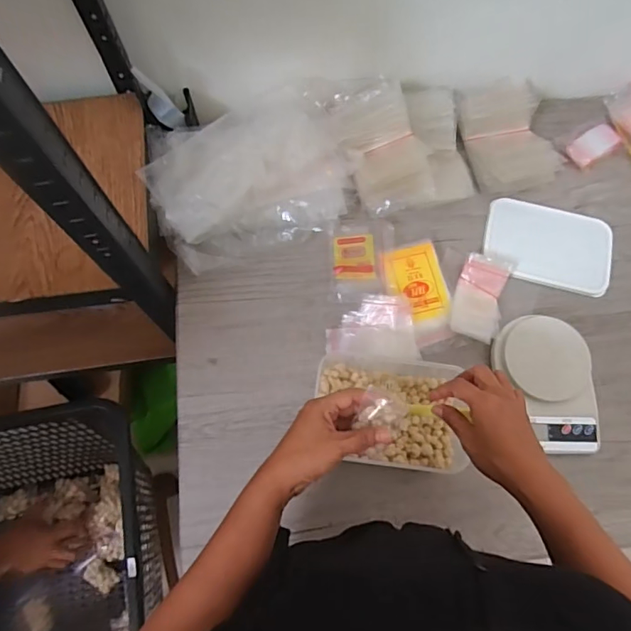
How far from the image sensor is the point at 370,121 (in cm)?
69.9

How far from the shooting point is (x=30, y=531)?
2.646 feet

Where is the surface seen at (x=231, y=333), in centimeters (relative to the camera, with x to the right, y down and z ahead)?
(-11.9, 2.6, 68.1)

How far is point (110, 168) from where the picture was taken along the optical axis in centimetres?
66.1

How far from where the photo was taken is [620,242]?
73.0 centimetres

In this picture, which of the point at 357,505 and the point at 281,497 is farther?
the point at 357,505

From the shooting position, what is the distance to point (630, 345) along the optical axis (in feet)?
2.225

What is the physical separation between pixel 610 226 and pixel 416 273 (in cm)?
31.3

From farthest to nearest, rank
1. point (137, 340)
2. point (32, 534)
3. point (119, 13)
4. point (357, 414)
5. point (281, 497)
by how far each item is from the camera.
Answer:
point (137, 340) > point (32, 534) > point (119, 13) > point (357, 414) > point (281, 497)

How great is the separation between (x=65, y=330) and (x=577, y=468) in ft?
3.012

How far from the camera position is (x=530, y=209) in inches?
28.55

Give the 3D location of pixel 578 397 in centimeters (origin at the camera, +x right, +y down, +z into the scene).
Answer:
(34.4, 10.7, 63.3)

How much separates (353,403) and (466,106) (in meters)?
0.533

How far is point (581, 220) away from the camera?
0.728 meters

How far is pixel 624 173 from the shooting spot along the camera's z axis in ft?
2.494

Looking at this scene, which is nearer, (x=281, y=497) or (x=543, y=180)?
(x=281, y=497)

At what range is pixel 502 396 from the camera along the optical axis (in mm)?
481

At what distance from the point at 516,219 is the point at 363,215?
0.229 meters

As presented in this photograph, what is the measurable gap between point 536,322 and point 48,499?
0.836 m

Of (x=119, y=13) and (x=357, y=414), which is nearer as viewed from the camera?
(x=357, y=414)

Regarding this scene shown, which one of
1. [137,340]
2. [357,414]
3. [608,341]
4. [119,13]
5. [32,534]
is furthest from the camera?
[137,340]

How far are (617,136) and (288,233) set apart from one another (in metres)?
0.546

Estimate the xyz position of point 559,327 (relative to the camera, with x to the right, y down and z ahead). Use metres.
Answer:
(0.320, 0.016, 0.635)
